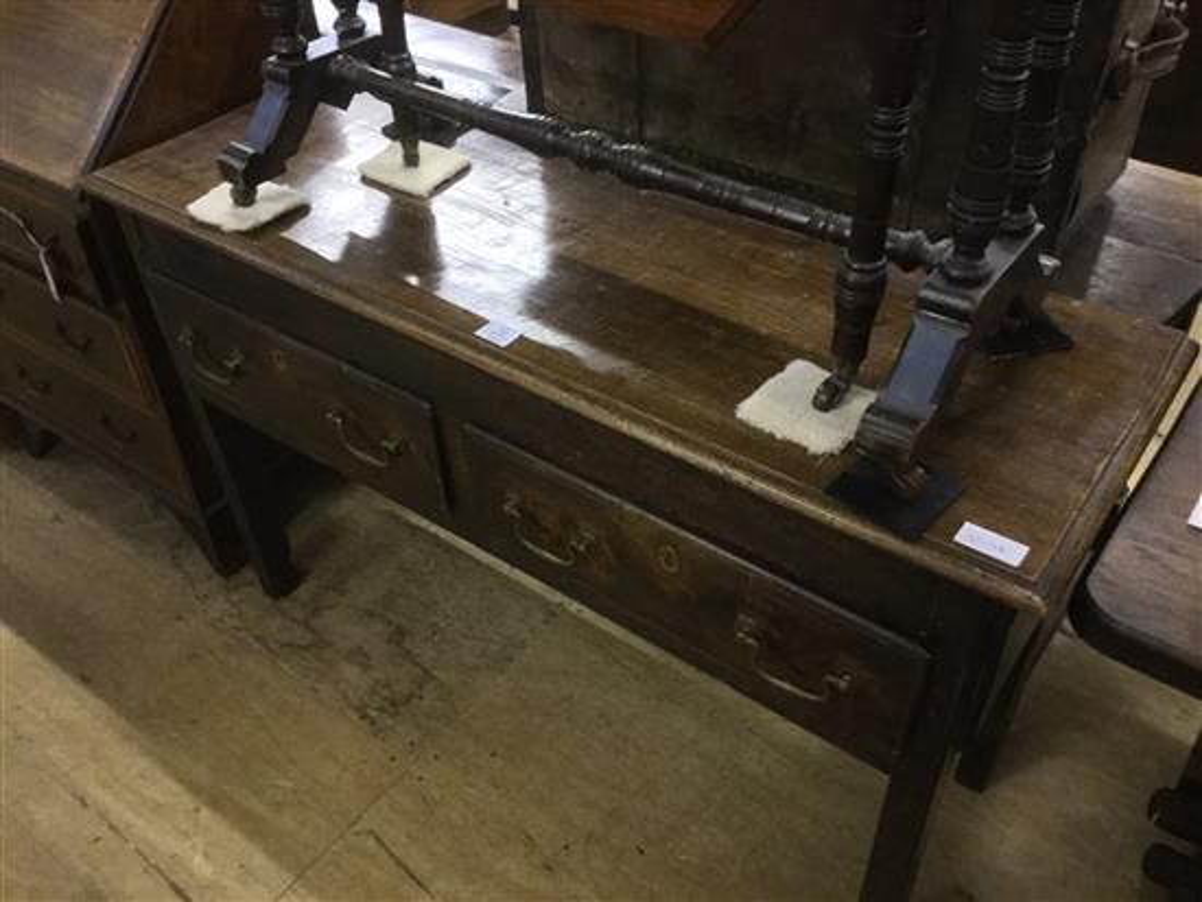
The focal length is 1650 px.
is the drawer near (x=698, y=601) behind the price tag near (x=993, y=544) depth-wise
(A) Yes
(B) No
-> A
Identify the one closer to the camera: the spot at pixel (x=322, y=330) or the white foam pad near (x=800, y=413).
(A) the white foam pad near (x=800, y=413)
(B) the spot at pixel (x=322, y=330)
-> A
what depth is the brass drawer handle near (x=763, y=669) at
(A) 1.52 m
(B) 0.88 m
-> A
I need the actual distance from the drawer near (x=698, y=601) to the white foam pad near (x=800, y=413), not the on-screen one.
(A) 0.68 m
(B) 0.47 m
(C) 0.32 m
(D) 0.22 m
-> D
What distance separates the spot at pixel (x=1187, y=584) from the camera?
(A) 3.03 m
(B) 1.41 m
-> B
